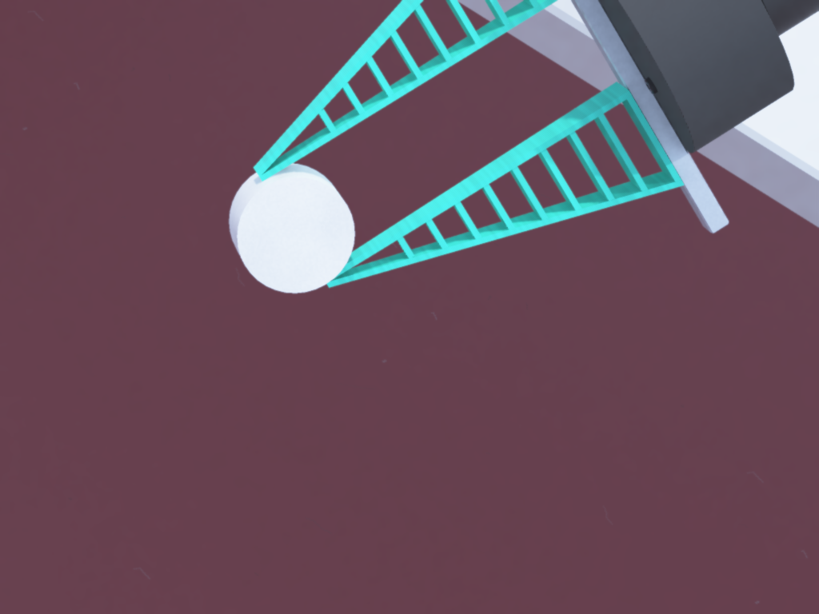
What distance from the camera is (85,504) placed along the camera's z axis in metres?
1.642

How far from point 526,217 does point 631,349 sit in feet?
2.699

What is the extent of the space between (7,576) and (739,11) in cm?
84.8

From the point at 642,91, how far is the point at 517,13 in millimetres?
42

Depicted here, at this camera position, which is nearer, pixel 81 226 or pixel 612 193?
pixel 612 193

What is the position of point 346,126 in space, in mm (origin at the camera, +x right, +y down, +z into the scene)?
(-17, -49, 880)

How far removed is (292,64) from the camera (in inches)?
69.51

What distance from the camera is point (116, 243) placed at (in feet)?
5.597

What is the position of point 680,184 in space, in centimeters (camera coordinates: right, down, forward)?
(7.5, -3.4, 89.6)

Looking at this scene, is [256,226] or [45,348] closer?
[256,226]

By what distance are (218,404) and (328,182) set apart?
0.796 m

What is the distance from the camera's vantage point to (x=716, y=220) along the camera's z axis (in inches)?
35.58

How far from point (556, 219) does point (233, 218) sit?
0.090 meters

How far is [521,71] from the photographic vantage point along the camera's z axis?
178.2cm

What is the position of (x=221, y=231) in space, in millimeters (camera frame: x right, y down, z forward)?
(-100, -40, 1717)

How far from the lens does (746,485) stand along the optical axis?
169.4 cm

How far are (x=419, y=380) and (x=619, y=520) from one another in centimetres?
12.8

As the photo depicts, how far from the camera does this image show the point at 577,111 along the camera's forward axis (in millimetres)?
897

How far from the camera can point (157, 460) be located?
1.657m

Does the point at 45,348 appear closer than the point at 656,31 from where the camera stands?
No

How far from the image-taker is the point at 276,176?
880mm
